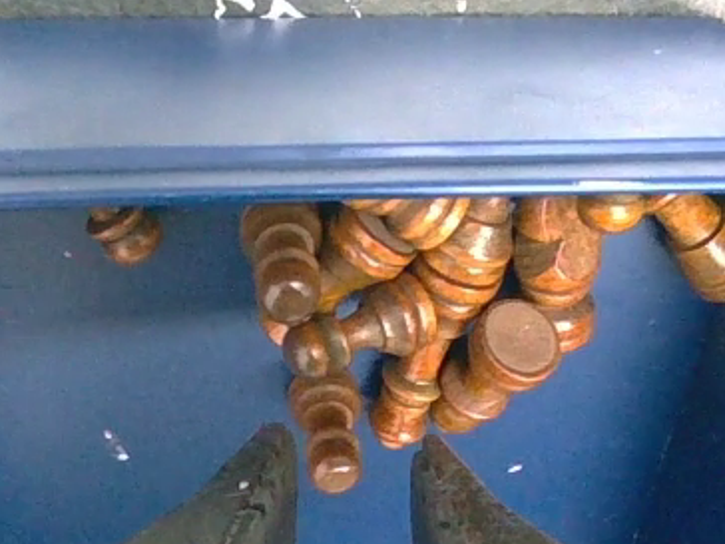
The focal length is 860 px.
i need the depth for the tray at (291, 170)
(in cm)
around 10.2 cm
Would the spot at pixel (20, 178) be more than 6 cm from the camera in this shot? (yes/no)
yes
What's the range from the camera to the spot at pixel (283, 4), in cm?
around 14.7 cm
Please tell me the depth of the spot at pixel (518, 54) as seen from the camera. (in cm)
around 13.6 cm
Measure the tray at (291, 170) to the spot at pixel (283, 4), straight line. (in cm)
around 5.5 cm
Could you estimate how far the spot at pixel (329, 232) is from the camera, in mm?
around 159 mm
